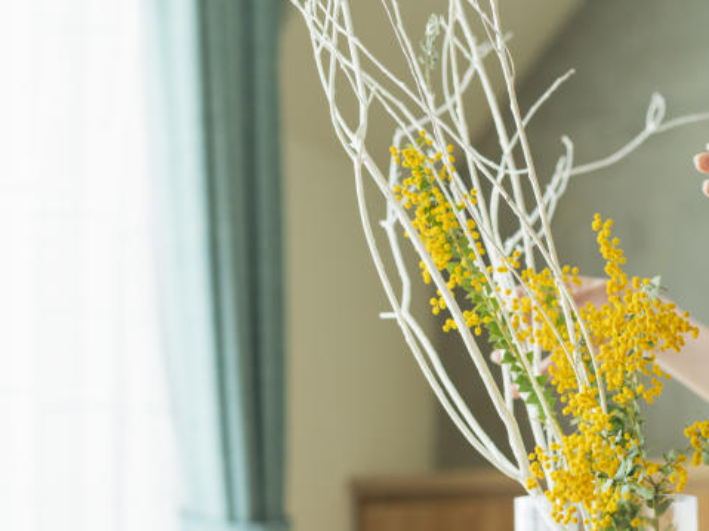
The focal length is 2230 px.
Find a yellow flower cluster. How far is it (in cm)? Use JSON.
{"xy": [575, 352], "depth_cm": 161.0}
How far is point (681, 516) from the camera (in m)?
1.612
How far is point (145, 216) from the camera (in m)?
3.227
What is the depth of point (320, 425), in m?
3.923
